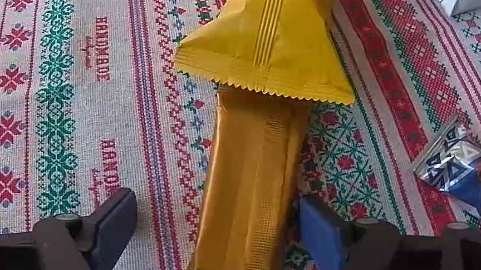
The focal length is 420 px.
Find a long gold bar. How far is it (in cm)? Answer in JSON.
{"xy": [252, 197], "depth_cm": 14.9}
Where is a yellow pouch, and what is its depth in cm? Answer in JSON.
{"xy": [274, 14], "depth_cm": 16.0}
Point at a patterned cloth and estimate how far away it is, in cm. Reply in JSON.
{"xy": [7, 3], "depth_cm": 21.8}
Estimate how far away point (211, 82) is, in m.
0.191
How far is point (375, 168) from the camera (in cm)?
17.1
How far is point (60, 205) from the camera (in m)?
0.160
